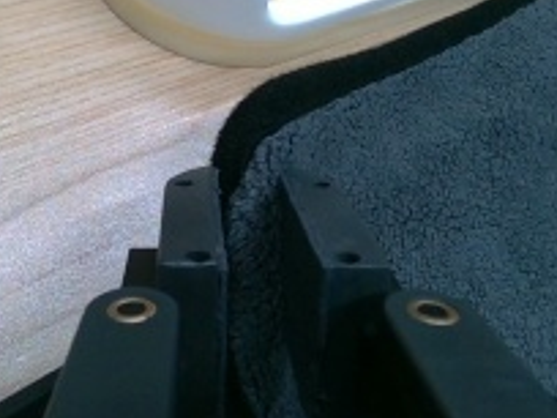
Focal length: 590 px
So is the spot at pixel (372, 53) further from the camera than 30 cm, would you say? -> no
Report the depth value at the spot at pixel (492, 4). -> 18.7 cm
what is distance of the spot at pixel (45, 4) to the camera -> 12.9 cm
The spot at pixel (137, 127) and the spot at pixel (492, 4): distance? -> 12.2 cm
